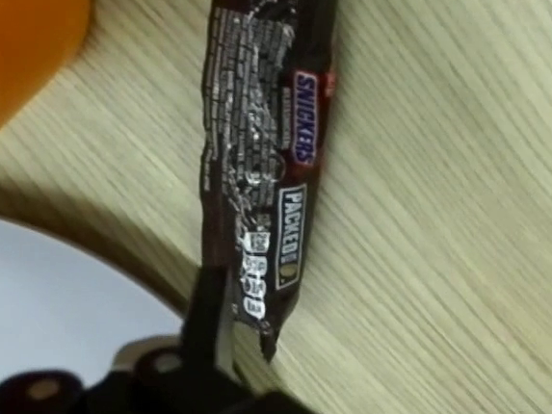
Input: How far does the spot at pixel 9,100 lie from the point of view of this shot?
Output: Estimated at 6.9 inches.
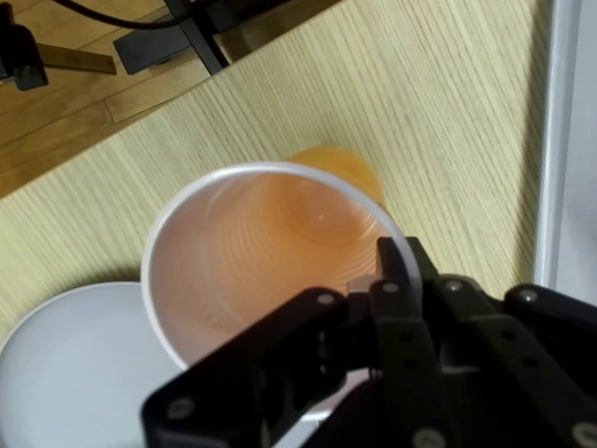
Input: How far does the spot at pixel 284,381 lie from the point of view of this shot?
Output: Estimated at 4.2 inches.
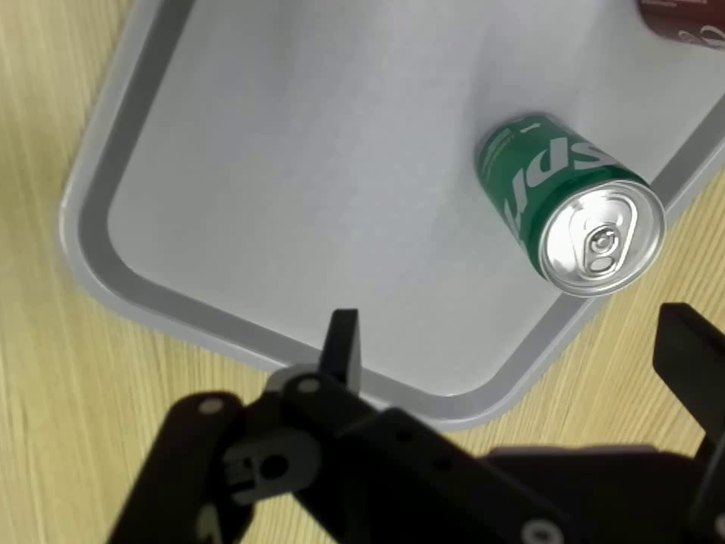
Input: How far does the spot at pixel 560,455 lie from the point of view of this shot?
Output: Estimated at 3.6 inches.
